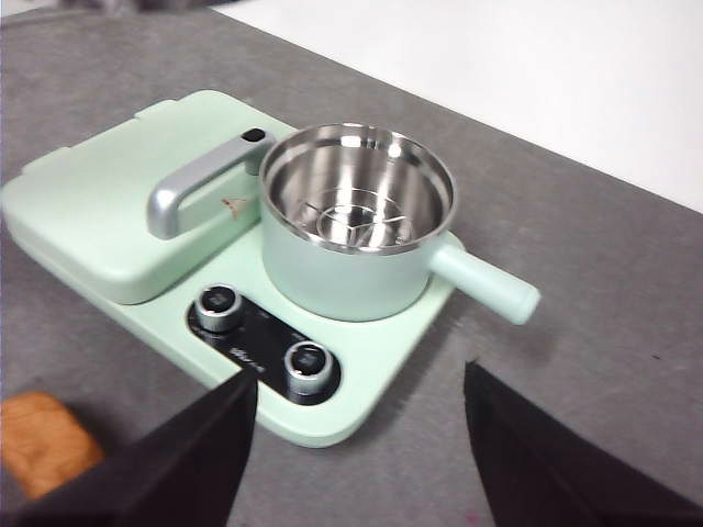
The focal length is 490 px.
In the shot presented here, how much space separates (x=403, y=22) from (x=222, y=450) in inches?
30.07

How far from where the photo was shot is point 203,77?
741 mm

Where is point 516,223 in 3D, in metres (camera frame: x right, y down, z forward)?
(0.190, -0.047, 0.602)

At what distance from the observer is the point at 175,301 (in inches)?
15.47

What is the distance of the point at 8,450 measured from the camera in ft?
1.025

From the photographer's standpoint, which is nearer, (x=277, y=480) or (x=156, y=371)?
(x=277, y=480)

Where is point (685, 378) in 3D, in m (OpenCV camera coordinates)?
(0.311, 0.111, 0.475)

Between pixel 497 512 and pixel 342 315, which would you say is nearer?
pixel 497 512

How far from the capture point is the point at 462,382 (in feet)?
1.448

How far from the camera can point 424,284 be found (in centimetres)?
41.3

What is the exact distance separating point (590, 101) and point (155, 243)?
58.3 centimetres

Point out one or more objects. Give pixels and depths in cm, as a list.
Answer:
- small steamer [349,231]: 44.7 cm

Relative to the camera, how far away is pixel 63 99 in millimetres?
656

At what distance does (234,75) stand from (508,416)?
76.8cm

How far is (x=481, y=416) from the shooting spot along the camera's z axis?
10.6 centimetres

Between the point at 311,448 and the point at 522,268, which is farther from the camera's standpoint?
the point at 522,268

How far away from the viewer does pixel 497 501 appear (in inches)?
3.97

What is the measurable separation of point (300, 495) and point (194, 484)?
304mm
